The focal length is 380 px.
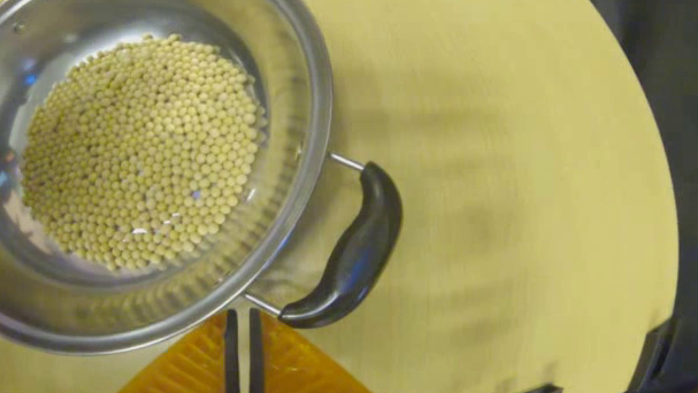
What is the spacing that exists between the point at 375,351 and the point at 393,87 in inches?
7.77

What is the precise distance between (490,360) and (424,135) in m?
0.179

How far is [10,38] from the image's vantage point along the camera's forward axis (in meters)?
0.153

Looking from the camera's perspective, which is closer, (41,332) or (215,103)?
(41,332)

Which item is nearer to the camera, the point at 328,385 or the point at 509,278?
the point at 328,385

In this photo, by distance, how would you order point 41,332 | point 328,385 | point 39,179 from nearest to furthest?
point 328,385
point 41,332
point 39,179

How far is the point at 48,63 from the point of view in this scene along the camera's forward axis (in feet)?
0.622

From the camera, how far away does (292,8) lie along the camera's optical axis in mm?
166

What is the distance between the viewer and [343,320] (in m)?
0.212

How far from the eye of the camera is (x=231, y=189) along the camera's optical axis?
0.206 meters

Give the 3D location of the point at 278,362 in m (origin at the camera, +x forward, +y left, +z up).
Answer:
(0.107, 0.019, -0.061)

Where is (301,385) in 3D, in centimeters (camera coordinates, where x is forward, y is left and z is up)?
(9.5, 1.0, -6.3)

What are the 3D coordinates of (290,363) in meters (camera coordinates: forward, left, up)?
(0.106, 0.015, -0.061)

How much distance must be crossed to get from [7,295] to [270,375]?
16.4 cm

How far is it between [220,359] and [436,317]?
153 mm

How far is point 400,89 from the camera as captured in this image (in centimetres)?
25.4

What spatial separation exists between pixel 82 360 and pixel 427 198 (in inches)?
10.13

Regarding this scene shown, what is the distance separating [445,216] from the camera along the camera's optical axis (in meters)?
0.235

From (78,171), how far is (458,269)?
25.7 cm

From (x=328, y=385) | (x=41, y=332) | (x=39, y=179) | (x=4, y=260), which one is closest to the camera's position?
(x=328, y=385)

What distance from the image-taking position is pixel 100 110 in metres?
0.201

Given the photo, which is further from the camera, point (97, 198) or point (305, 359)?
point (97, 198)

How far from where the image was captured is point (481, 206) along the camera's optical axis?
24.0cm
